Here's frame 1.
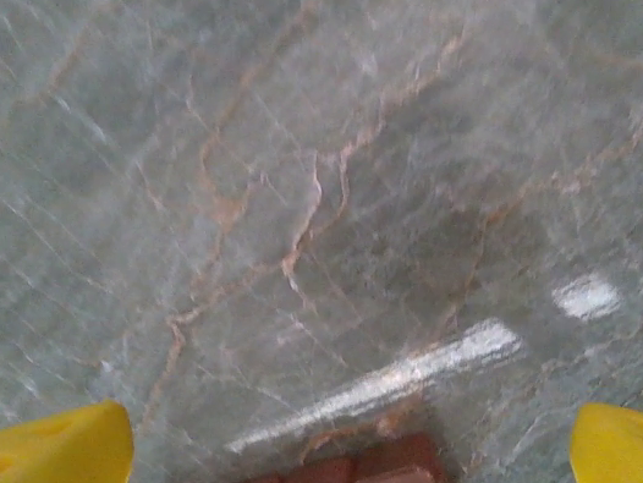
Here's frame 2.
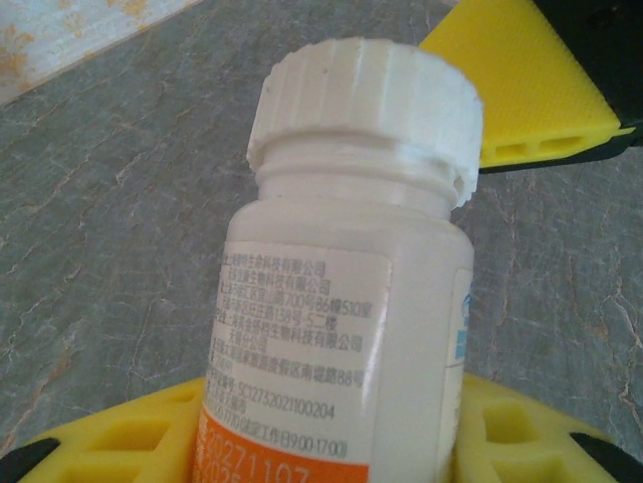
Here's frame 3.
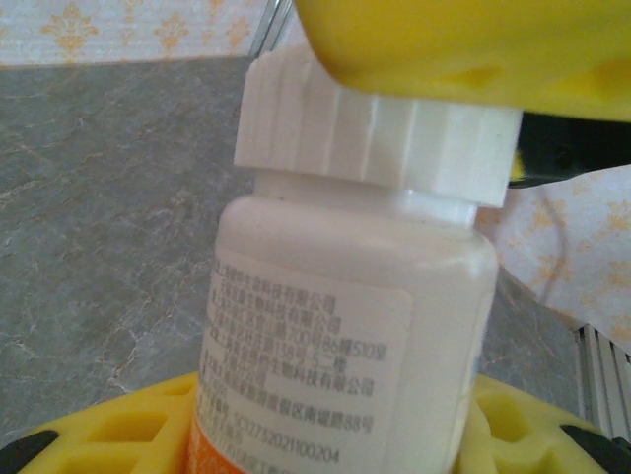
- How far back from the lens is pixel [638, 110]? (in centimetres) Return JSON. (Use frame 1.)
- {"estimate_cm": 12.9}
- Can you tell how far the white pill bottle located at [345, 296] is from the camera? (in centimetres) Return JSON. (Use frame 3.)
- {"estimate_cm": 5.0}
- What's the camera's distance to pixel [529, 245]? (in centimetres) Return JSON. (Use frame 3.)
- {"estimate_cm": 62.5}
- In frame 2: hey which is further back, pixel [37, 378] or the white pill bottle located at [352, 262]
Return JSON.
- {"estimate": "pixel [37, 378]"}
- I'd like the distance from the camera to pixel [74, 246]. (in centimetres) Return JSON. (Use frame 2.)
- {"estimate_cm": 29.6}
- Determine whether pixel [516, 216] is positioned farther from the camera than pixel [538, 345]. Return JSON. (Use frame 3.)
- {"estimate": true}
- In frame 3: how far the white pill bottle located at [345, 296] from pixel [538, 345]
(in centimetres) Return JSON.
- {"estimate_cm": 57.2}
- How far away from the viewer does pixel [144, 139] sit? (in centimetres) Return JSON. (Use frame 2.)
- {"estimate_cm": 35.9}
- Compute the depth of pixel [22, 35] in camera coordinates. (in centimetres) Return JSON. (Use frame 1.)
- {"estimate_cm": 16.1}
